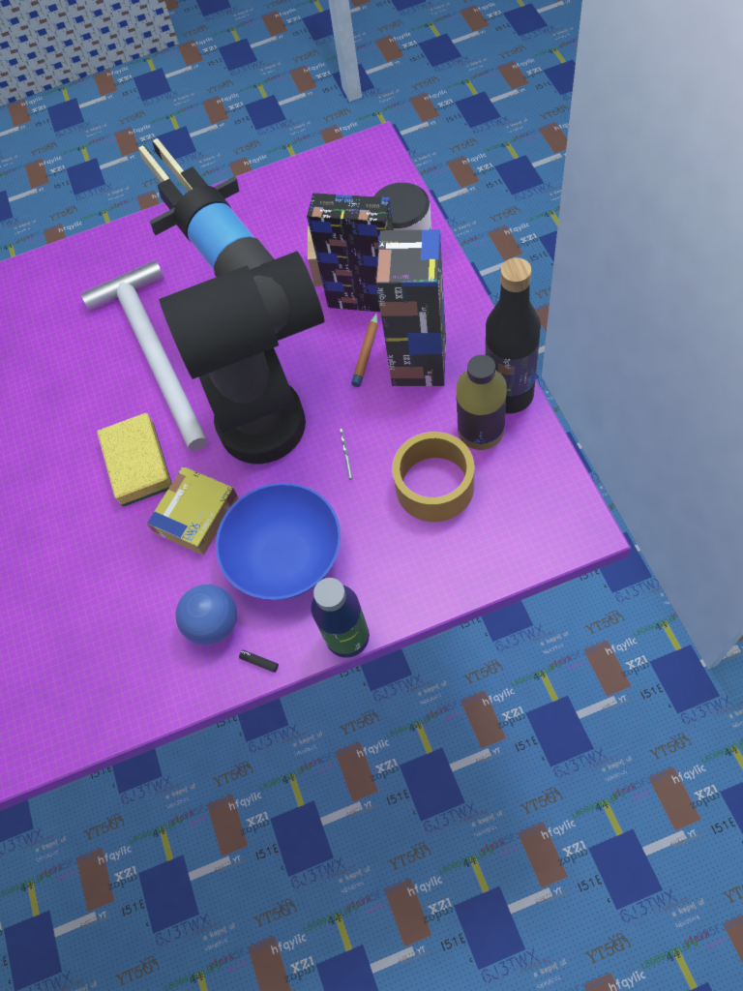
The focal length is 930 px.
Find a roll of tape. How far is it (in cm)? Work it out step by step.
Location: (430, 450)
Edges: (432, 432), (432, 522)
Size in pixels = 522 - 432 = 90 px
Real size ~ 10.4 cm
Depth = focal length * real size / size in pixels = 930 * 10.4 / 90 = 107.5 cm
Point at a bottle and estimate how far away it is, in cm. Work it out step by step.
Location: (515, 335)
Edges: (485, 334), (538, 336)
Size in pixels = sqrt((538 - 485)**2 + (336 - 334)**2) = 53 px
Real size ~ 5.7 cm
Depth = focal length * real size / size in pixels = 930 * 5.7 / 53 = 100.0 cm
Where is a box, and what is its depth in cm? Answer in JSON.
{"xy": [348, 247], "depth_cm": 111.0}
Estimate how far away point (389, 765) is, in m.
1.838
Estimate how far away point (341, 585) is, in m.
0.904
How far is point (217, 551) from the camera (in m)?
1.035
